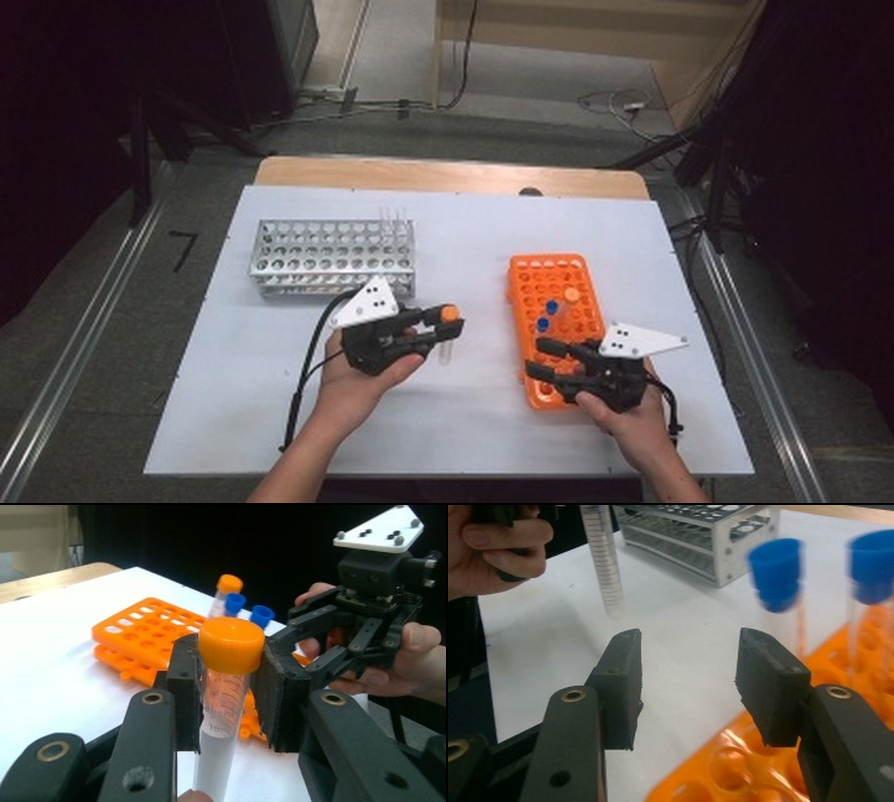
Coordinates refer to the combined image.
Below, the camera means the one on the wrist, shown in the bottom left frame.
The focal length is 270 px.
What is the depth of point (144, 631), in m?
0.311
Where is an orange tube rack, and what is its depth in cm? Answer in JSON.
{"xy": [140, 626], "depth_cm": 31.1}
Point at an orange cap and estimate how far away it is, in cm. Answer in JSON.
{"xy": [230, 645], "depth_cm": 9.3}
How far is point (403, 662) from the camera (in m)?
0.255
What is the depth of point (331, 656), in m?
0.193
